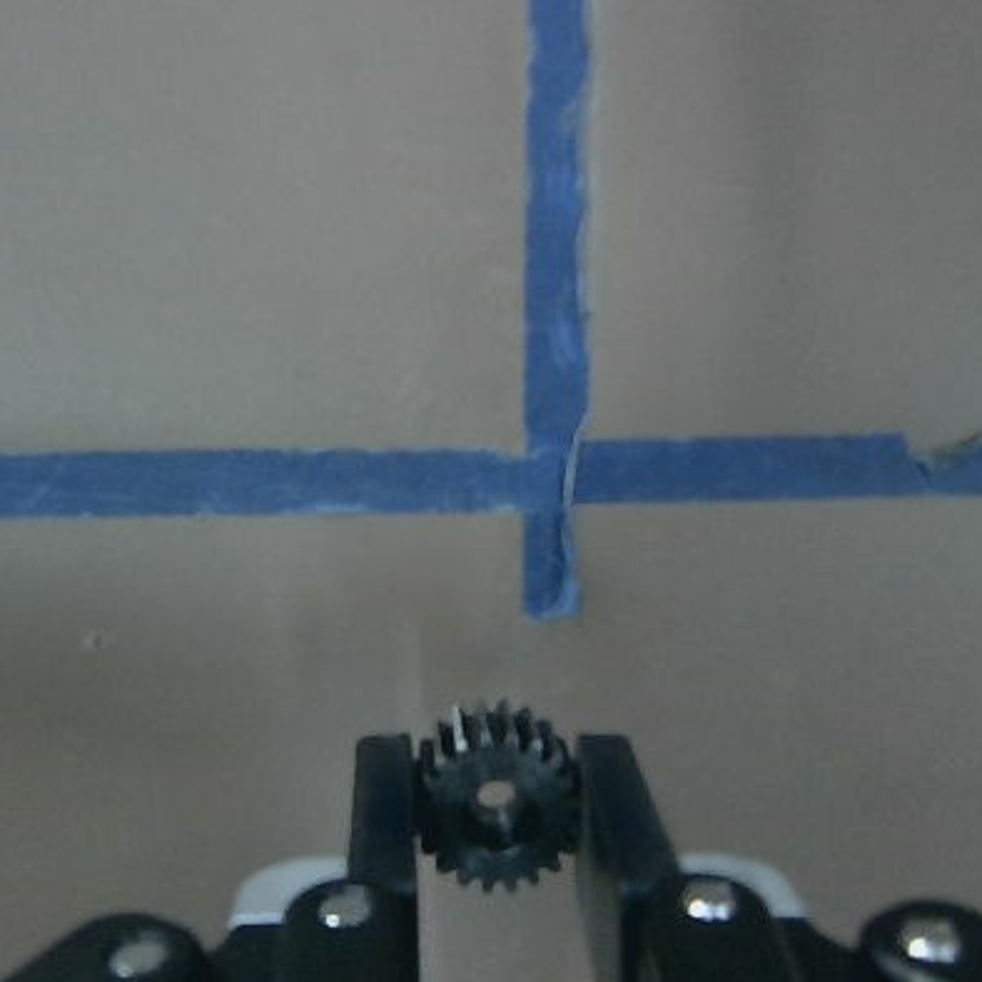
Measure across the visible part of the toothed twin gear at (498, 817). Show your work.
Actual size ≈ 2.2 cm
Edge pixels: (498, 706), (498, 883)
Size in the image = 883 - 706 = 177 px
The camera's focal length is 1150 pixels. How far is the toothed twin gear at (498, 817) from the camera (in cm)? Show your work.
Distance from the camera = focal length * actual size / size in the image = 1150 * 2.2 / 177 = 14.3 cm
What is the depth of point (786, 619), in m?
0.194
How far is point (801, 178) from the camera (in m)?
0.187
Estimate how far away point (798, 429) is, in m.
0.191
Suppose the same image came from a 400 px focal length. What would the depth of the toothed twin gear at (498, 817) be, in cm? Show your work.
Distance from the camera = focal length * actual size / size in the image = 400 * 2.2 / 177 = 5.0 cm
